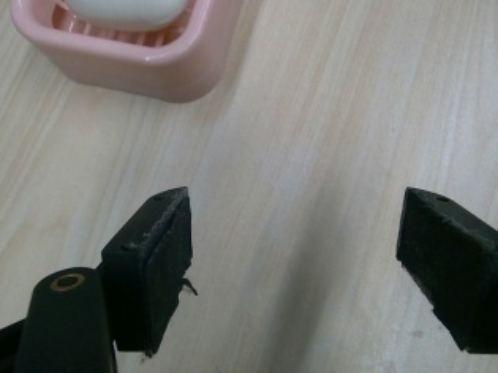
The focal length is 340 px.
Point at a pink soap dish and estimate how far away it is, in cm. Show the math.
Location: (162, 65)
Edges: (43, 51), (226, 51)
Size in the image = 226 - 43 = 183 px
True size ~ 7.8 cm
Distance from the camera = focal length * true size / size in the image = 340 * 7.8 / 183 = 14.5 cm
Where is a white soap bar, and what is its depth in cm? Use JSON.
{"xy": [119, 15], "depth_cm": 13.1}
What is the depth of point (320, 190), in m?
0.154
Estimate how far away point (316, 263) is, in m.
0.149
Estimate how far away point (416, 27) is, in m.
0.166
